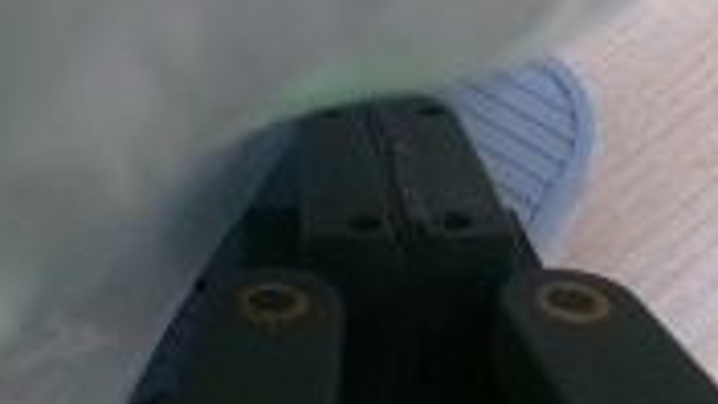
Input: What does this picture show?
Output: A dark robot gripper is seen close up over a blue object with dark lines, with a blurry whitish surface on the left and a light wood-grain surface on the right.
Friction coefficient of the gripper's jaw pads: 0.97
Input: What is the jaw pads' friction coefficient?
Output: 0.97
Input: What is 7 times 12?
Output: 84
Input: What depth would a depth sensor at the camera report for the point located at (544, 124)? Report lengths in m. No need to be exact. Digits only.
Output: 0.11
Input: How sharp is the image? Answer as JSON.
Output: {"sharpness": "soft and blurry"}
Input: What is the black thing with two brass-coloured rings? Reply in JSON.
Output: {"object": "robot gripper"}
